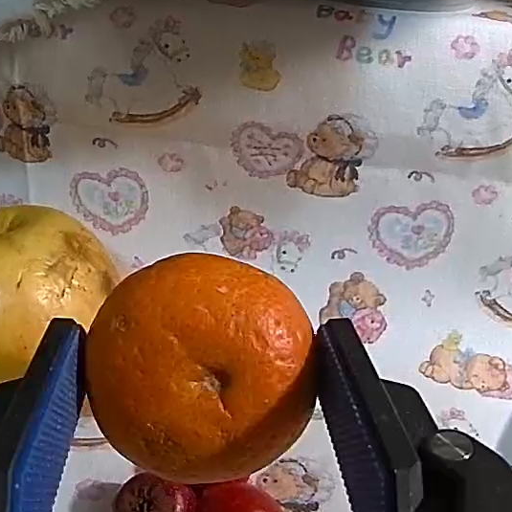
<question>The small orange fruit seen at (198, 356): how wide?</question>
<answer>around 1.7 in</answer>
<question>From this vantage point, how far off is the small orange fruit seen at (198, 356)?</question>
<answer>around 4.1 in</answer>
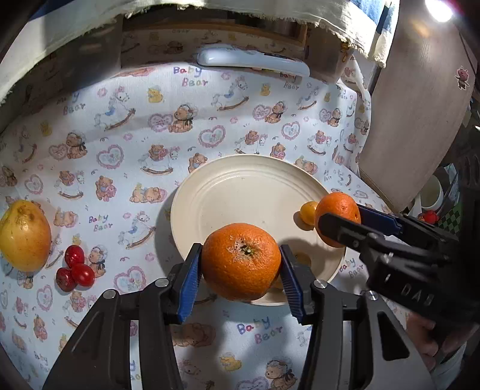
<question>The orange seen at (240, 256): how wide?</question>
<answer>around 1.7 in</answer>
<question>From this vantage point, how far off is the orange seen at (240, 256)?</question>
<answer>around 3.7 in</answer>
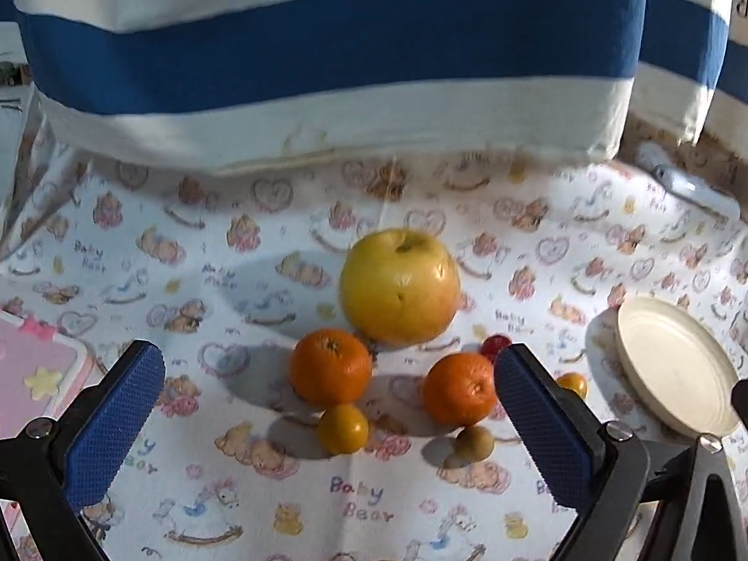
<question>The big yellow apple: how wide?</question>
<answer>around 3.3 in</answer>
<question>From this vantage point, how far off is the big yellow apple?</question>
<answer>around 9.7 in</answer>
